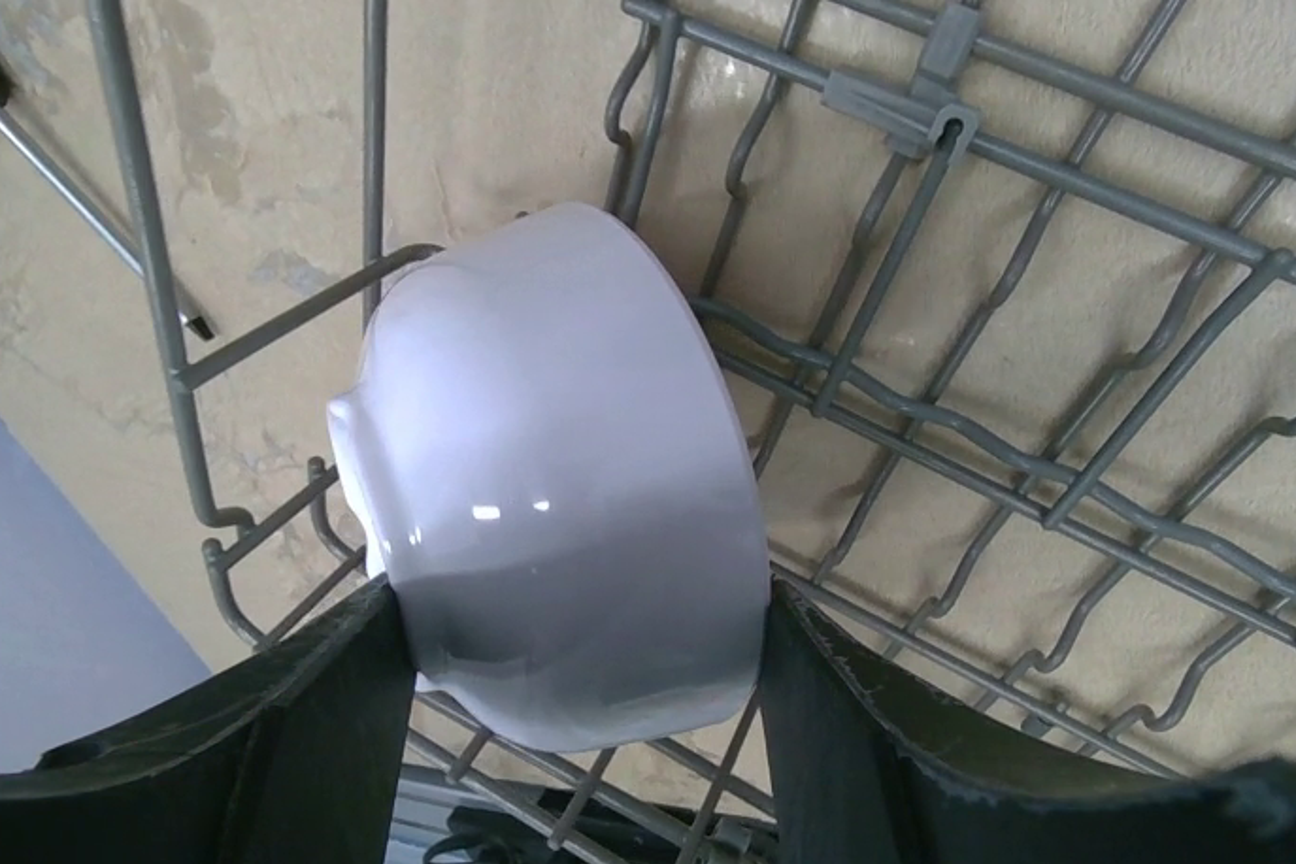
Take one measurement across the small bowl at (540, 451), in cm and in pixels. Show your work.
Real span ≈ 9.2 cm
Edge pixels: (473, 241), (632, 740)
Span in the image = √((632 − 473)² + (740 − 241)²) = 524 px
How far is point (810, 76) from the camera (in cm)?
15.8
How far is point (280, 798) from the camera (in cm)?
8.5
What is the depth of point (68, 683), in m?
0.461
